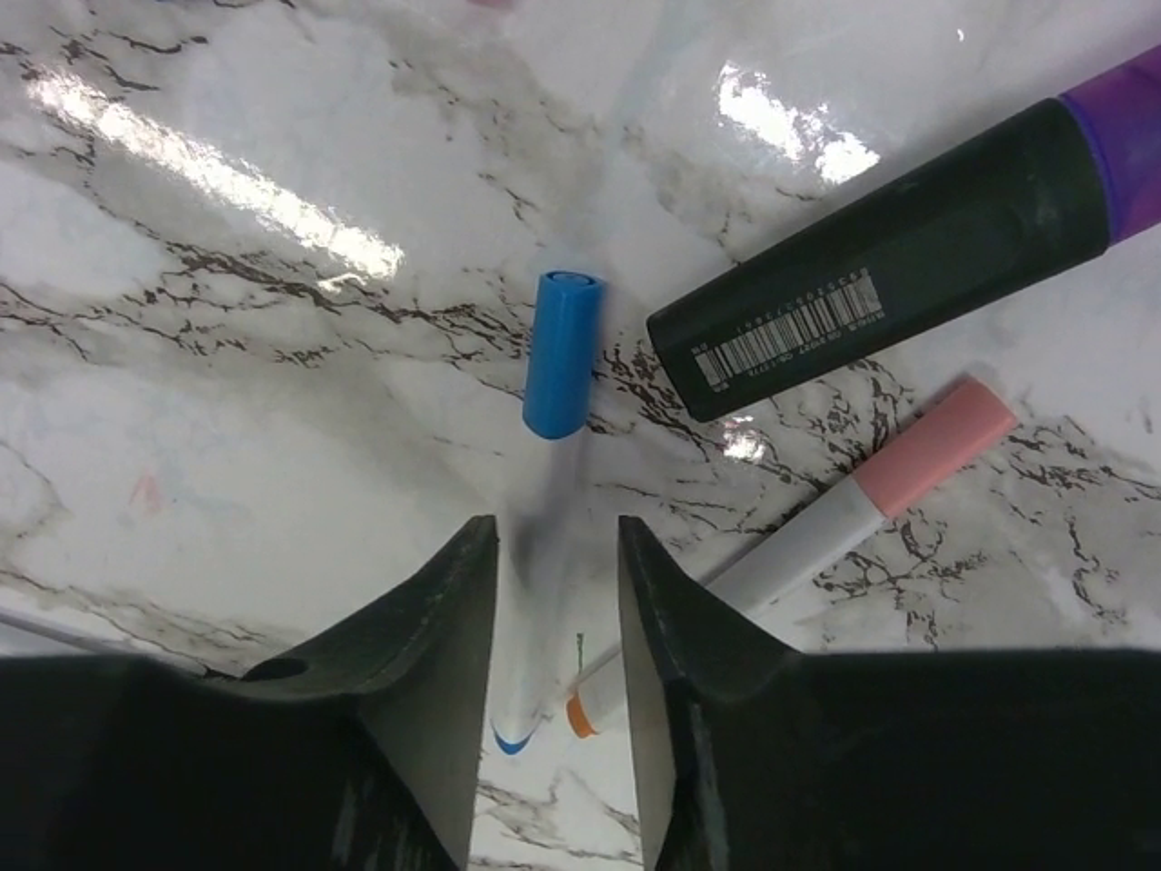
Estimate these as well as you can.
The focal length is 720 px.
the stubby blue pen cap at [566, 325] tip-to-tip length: 32mm
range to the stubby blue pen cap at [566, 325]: 131mm
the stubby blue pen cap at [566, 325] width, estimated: 12mm
